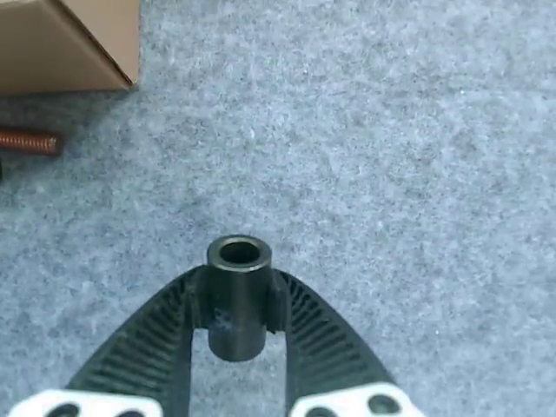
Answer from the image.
closest between the surface at (x=359, y=346) and the surface at (x=274, y=310) = The surface at (x=359, y=346)
Distance (the black sleeve seen at (x=237, y=300), the surface at (x=61, y=241)) = 8 cm
camera depth of the surface at (x=167, y=305) = 10 cm
the black sleeve seen at (x=237, y=300) distance from viewpoint = 11 cm
